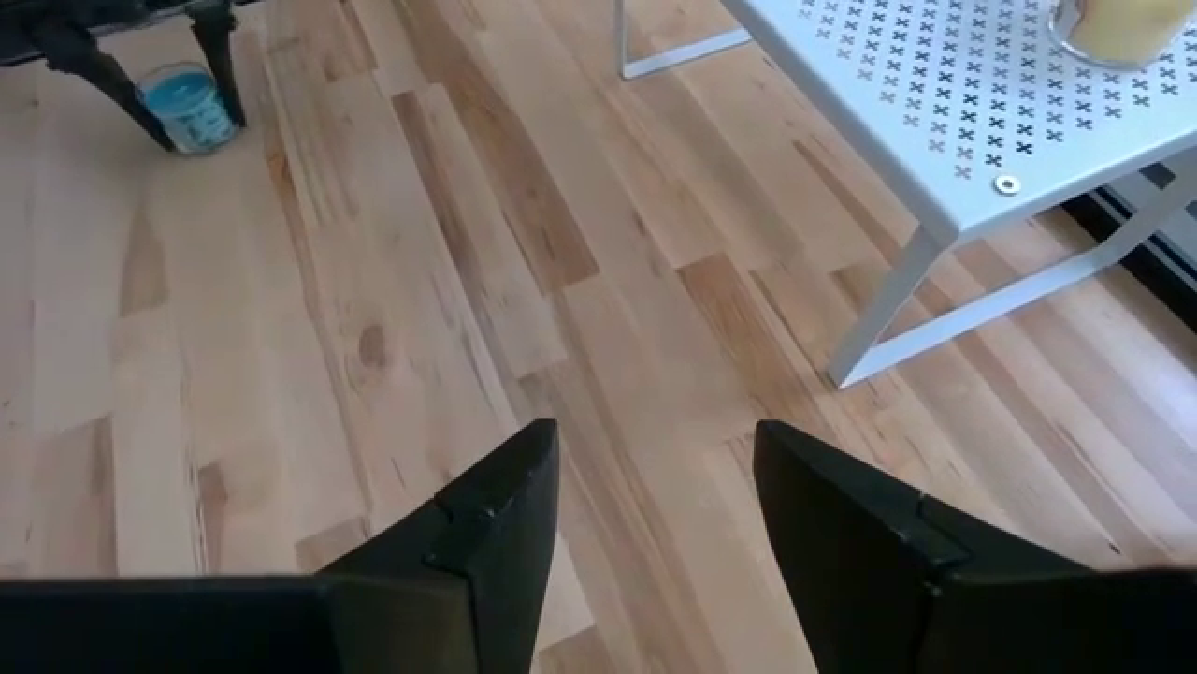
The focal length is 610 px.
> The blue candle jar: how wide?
Close to 4.5 cm.
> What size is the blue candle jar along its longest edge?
It's 6.8 cm long.
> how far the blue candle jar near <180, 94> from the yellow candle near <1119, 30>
Looks like 56.6 cm.
